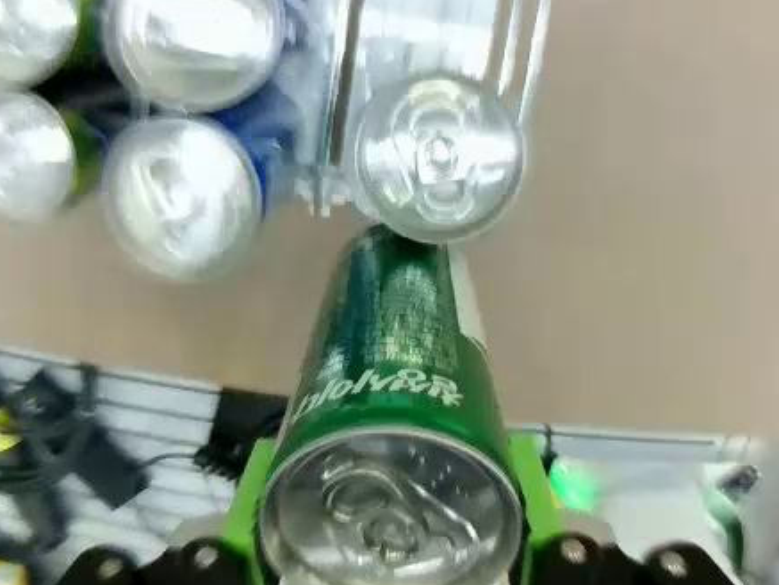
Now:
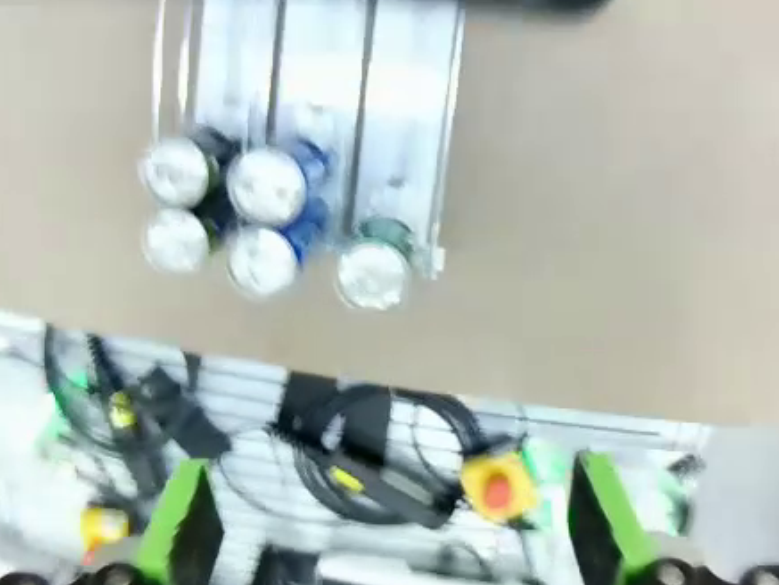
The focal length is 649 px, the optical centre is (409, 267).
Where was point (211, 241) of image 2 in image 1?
[81, 159]
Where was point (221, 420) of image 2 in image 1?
[133, 442]
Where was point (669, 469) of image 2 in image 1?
[721, 485]
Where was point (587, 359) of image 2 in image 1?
[682, 359]
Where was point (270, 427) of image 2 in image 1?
[199, 455]
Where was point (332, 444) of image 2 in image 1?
hidden
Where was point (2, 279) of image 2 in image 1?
out of view
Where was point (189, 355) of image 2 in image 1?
[82, 356]
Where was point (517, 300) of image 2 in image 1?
[595, 273]
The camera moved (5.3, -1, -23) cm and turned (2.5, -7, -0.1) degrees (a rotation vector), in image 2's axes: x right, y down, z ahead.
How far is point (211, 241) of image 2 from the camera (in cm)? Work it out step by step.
Match in image 1: (81, 159)
Lens distortion: too large to triangulate
Depth ≈ 45.2 cm
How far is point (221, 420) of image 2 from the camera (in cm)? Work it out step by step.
Match in image 1: (133, 442)
Lens distortion: too large to triangulate
Depth ≈ 80.2 cm
